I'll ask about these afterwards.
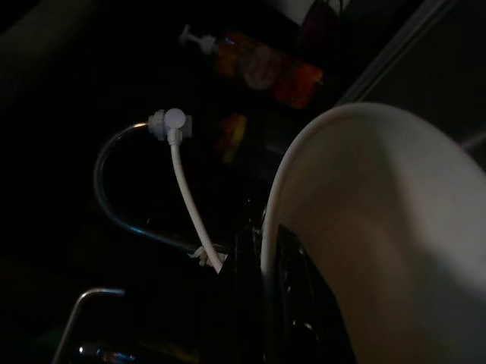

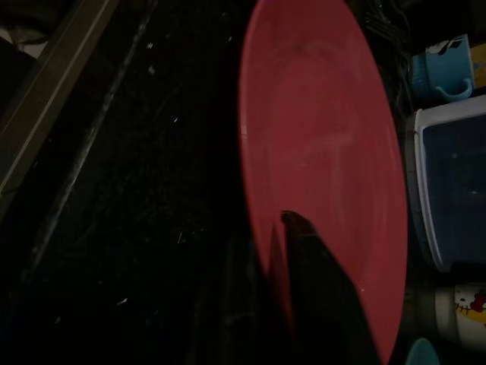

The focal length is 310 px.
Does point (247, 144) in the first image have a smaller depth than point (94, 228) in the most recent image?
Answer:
no
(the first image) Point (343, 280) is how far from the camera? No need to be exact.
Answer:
142 mm
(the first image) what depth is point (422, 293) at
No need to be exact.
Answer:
144 mm
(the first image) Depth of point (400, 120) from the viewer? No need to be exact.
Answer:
132 mm
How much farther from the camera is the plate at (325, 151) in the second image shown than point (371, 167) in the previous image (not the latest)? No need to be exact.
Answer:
33 mm
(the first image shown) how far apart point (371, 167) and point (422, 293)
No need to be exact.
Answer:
63 mm
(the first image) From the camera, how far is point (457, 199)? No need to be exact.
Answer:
142 mm
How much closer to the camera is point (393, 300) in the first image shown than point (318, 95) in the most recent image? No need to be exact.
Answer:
34 mm
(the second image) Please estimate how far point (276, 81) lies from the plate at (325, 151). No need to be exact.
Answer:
55 mm
